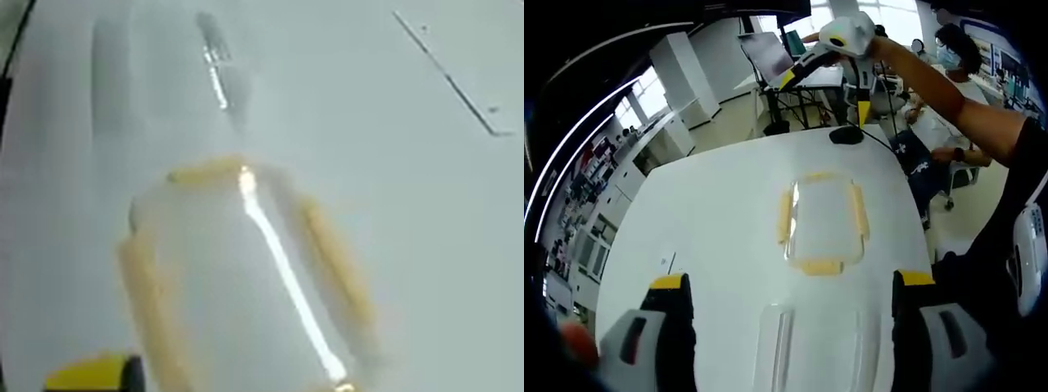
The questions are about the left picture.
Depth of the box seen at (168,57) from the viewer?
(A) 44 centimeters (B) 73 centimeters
A
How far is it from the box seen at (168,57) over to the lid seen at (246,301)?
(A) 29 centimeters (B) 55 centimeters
A
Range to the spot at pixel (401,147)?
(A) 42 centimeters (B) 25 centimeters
A
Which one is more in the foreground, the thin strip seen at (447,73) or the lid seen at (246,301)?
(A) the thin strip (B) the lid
B
